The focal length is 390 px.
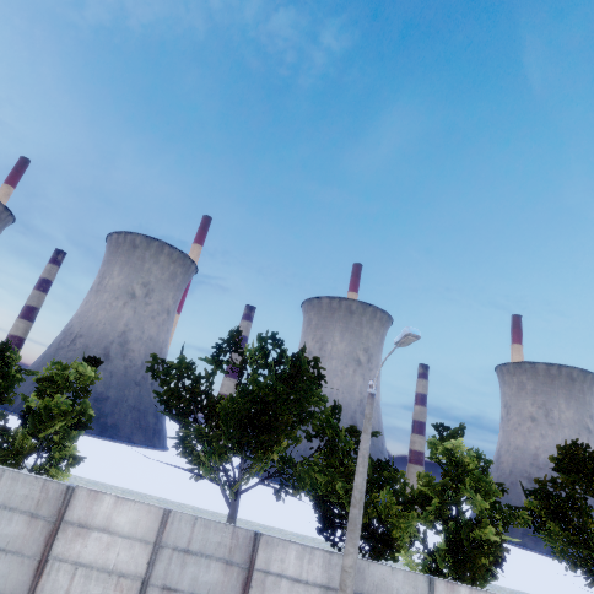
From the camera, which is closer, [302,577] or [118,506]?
[118,506]

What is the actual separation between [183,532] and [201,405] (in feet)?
23.8

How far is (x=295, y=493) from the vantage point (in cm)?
1617

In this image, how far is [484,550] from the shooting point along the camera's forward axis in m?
14.5

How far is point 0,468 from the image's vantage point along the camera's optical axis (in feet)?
36.2

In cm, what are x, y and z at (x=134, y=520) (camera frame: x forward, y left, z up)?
(1177, 493, -671)

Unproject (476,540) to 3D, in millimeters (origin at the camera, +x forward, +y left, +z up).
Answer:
(15297, -6237, -8672)

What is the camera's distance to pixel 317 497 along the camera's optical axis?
18776 mm

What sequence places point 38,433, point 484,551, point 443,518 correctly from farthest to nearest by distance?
point 443,518, point 38,433, point 484,551

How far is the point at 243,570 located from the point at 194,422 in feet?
22.5

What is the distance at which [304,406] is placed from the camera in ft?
59.8

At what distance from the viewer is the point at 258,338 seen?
16397mm

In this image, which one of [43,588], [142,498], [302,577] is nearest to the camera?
[43,588]

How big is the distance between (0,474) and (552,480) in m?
23.2

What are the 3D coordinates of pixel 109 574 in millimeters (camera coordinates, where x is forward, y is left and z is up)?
(11238, 5394, -7916)

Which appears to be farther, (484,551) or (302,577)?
(484,551)

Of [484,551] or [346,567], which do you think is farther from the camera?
[484,551]

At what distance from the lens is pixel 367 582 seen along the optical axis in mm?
13106

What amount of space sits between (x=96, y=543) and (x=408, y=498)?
12.1m

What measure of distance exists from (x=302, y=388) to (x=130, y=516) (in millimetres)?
8000

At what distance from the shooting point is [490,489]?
16.4m

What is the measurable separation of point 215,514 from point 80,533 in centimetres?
2569

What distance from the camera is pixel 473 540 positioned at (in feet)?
51.2
